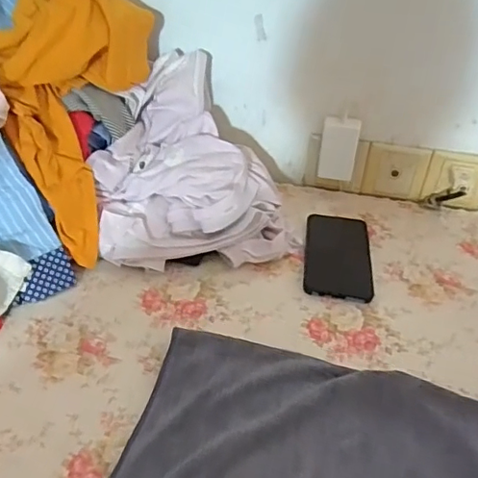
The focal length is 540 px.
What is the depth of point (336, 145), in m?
0.76
